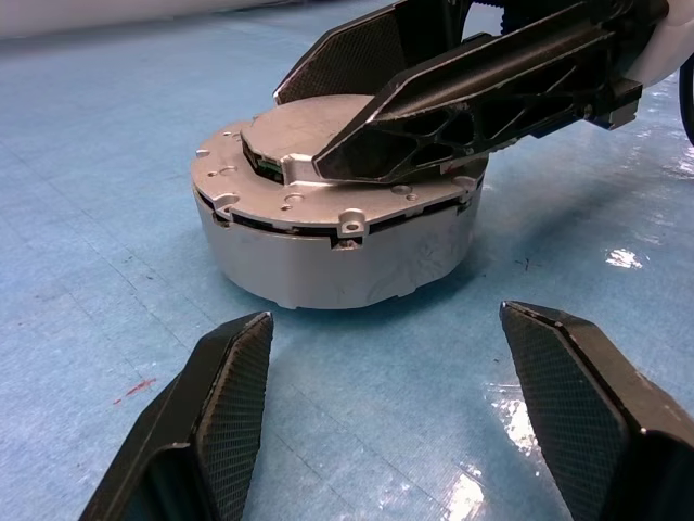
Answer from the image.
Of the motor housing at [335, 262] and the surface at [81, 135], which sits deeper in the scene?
surface at [81, 135]
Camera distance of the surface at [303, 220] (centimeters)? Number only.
10.2
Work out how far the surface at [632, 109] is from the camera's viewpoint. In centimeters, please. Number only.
12.0
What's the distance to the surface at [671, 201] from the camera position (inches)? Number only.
7.6
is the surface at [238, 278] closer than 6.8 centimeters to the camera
No
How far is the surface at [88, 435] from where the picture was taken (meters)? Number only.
0.101
